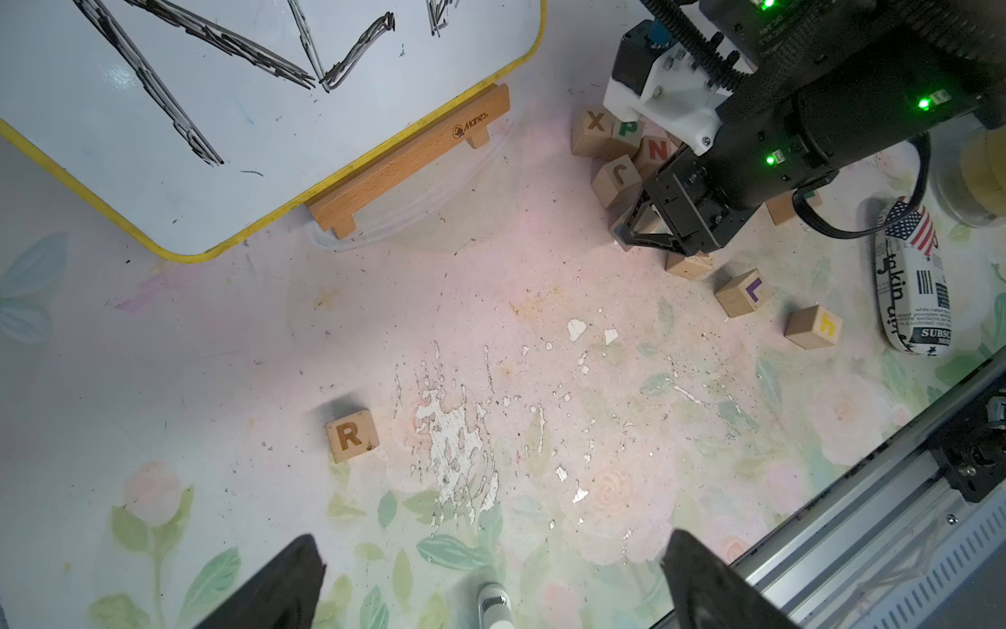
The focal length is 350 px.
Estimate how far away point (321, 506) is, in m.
0.286
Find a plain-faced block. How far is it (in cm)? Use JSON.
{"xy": [592, 121], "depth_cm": 33.6}
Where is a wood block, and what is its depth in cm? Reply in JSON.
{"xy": [351, 431], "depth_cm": 27.3}
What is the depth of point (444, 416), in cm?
30.9
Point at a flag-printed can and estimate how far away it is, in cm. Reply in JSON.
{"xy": [906, 237], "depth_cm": 37.0}
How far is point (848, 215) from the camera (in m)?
0.402
